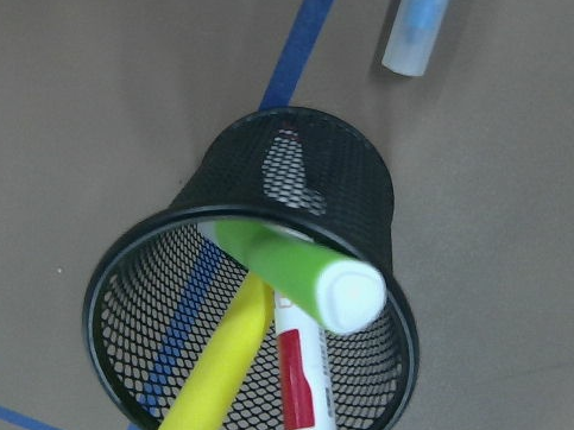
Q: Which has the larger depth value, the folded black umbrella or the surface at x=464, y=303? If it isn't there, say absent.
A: absent
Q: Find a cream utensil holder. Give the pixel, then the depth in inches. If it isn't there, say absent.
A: absent
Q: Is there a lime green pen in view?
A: Yep
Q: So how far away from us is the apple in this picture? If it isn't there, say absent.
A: absent
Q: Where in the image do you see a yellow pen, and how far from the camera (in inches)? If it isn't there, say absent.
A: x=213, y=393, 5.6 inches
